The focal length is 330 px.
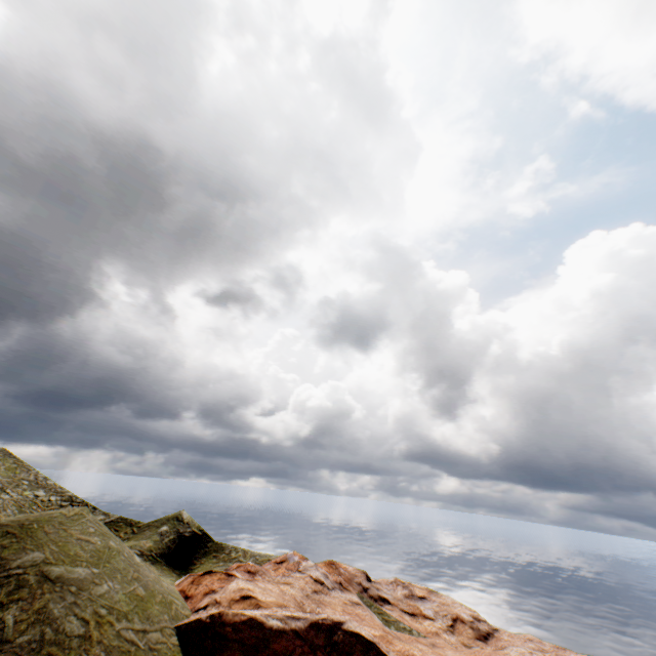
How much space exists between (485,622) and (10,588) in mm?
45573

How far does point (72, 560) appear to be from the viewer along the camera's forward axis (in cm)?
1748

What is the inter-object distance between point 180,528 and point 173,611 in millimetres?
20331

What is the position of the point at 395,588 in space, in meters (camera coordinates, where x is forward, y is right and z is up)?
(37.91, 7.76, -30.15)

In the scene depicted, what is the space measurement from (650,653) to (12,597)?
10355 cm

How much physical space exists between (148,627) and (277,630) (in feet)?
22.6

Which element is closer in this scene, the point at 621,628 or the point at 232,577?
the point at 232,577

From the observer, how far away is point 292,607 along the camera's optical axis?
23453 mm

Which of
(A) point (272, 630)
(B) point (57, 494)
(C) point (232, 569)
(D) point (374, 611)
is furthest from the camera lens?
(B) point (57, 494)

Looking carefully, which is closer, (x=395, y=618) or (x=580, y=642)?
(x=395, y=618)

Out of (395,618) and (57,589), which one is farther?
(395,618)

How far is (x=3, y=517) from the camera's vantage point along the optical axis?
34.1 metres

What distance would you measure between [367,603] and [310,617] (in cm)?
1682

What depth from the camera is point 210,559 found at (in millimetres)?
34844

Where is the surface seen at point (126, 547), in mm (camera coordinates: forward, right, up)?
(21734, -13346, -14569)

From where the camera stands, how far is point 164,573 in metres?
30.9

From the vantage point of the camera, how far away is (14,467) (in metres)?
43.4

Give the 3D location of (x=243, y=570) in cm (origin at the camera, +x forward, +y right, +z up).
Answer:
(2608, -672, -1927)

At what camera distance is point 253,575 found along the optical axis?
2592 centimetres

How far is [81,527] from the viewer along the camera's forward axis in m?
19.8

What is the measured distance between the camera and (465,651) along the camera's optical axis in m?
29.5

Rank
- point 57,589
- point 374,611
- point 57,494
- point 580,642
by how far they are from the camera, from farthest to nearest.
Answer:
point 580,642, point 57,494, point 374,611, point 57,589

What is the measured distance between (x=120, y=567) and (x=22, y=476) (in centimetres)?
3642
